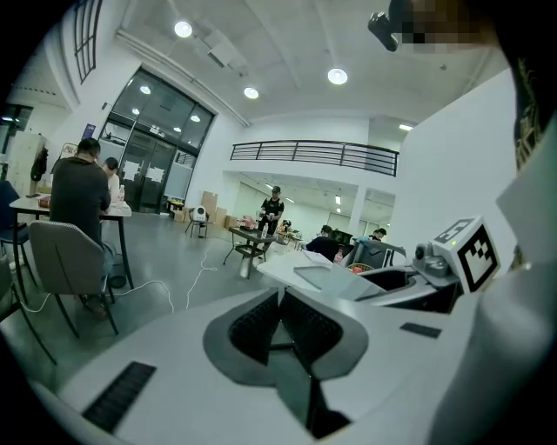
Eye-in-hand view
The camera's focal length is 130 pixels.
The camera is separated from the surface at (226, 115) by 445.8 cm.
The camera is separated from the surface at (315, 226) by 590.9 cm.
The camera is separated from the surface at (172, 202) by 395.4 cm.
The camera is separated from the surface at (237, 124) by 504.7 cm.
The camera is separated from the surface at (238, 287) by 155.7 cm.
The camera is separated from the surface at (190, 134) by 381.6 cm.
